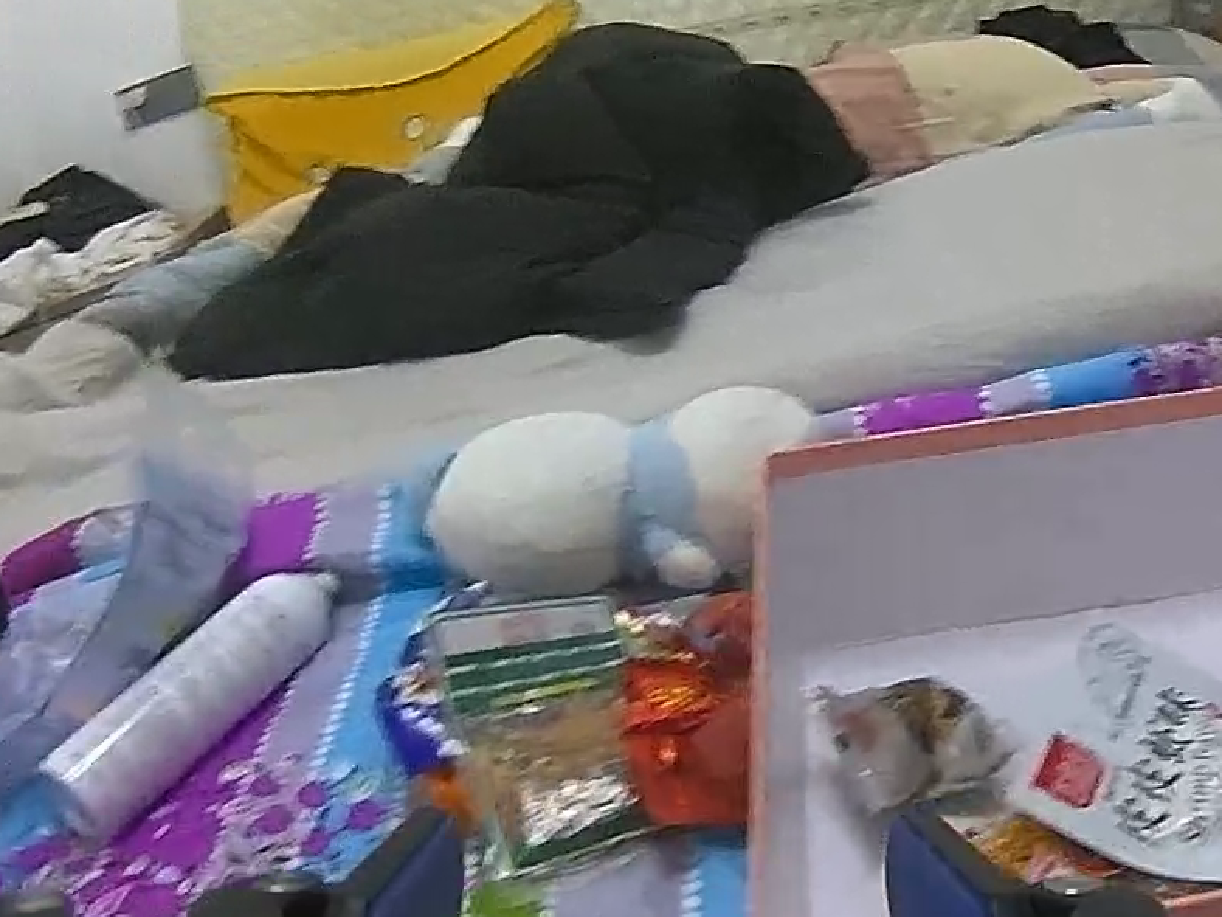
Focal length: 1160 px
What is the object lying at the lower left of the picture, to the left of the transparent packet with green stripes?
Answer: It is a white cylindrical can or bottle.
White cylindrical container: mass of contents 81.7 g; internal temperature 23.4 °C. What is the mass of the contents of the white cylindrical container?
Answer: The mass of its contents is 81.7 g.
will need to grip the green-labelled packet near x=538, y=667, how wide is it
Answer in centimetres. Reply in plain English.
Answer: Best guess: 8.0 cm.
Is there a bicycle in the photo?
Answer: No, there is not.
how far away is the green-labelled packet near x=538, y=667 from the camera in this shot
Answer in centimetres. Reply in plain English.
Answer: It's about 56.3 cm away.
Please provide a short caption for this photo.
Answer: Assorted items and an open box beside a bed
